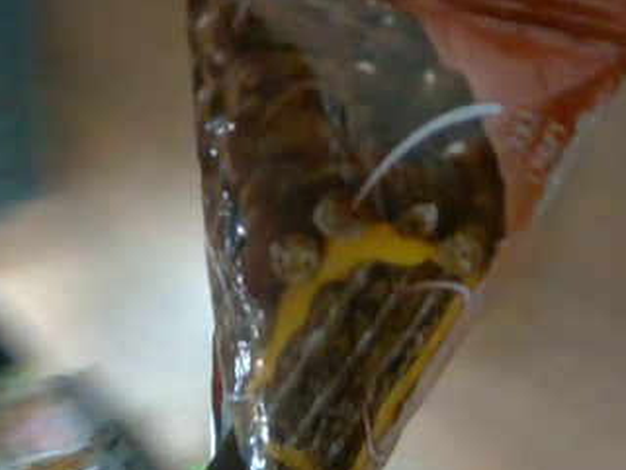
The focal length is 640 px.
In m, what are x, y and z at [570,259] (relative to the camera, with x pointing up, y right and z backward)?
(-0.010, 0.102, -0.256)

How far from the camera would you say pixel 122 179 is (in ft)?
1.692

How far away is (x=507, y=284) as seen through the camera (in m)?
0.280

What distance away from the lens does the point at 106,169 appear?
1.747ft

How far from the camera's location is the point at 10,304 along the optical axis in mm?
842

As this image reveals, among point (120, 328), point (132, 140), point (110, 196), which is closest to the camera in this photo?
point (132, 140)

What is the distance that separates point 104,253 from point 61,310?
164 millimetres

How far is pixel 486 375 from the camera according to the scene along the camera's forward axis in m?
0.302

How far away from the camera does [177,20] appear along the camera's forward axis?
40.6cm

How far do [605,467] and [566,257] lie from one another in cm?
9.0

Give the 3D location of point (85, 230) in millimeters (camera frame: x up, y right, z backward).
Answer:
(5, -216, -595)

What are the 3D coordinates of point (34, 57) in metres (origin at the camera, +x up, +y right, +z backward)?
(0.167, -0.263, -0.581)

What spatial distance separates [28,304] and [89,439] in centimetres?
22.9

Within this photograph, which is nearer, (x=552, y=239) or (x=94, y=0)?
(x=552, y=239)

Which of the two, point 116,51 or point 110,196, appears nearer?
point 116,51

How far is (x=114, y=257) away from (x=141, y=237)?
6.6 centimetres

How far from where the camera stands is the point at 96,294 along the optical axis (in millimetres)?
614

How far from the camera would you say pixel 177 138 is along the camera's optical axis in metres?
0.441

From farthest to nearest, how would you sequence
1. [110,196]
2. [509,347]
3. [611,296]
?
[110,196], [509,347], [611,296]

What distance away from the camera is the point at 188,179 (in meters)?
0.444

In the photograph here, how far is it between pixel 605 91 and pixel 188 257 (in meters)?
0.319

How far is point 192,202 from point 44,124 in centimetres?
25.4
